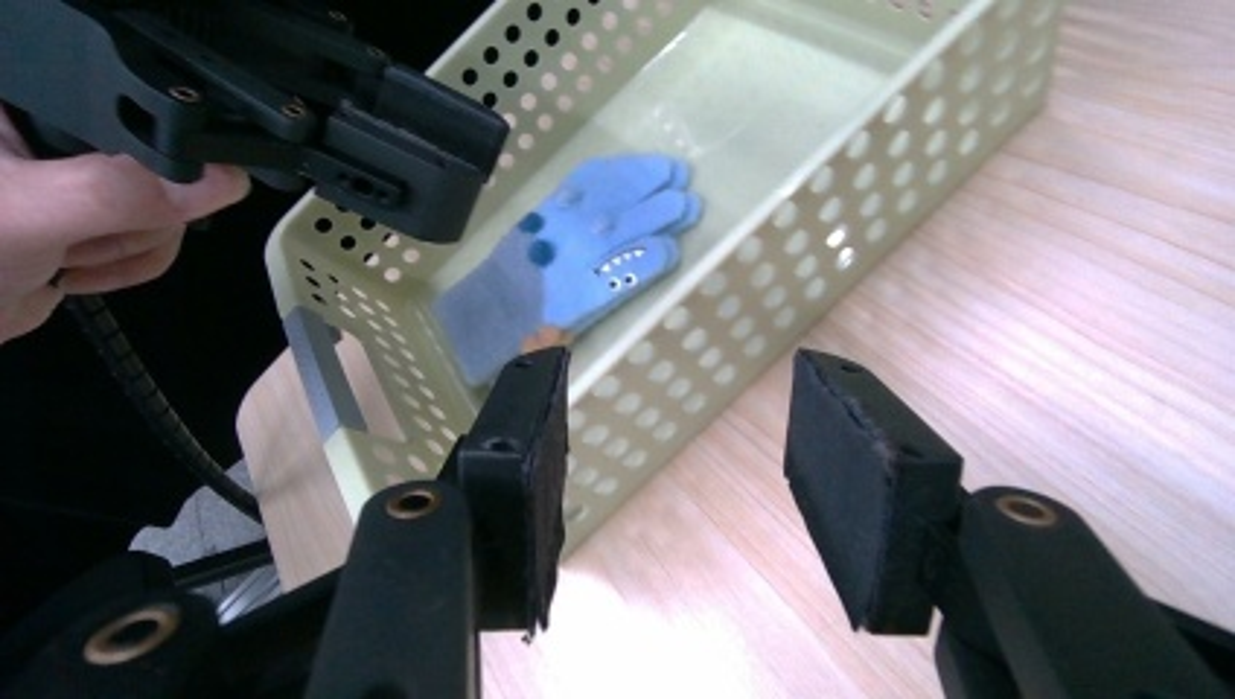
Measure the glove for me, longest side. Report lengths in centimetres. Use a full sentence. Lengthwise, the glove comes in at around 14.0 cm.
